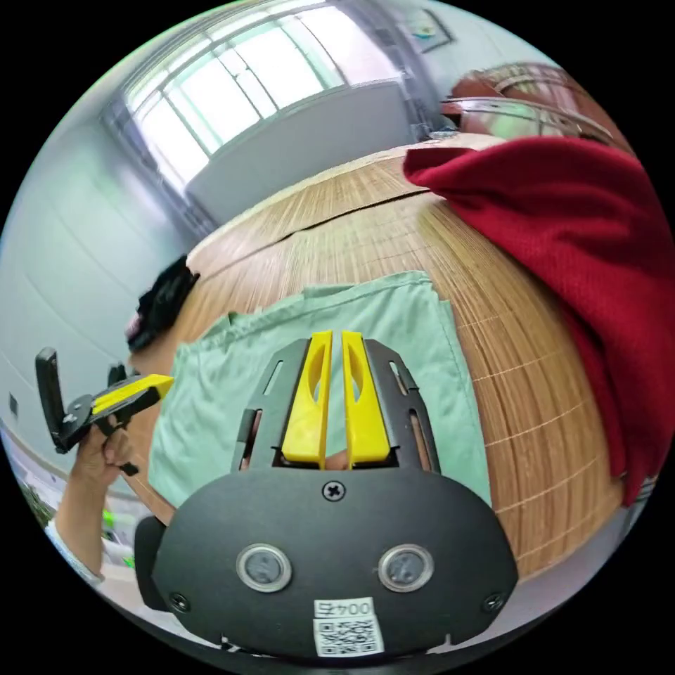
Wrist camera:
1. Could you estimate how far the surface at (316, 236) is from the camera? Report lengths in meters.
0.564
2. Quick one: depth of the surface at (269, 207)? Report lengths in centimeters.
109.8
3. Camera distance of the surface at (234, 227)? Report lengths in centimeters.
118.8
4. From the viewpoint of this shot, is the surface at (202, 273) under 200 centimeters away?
Yes.
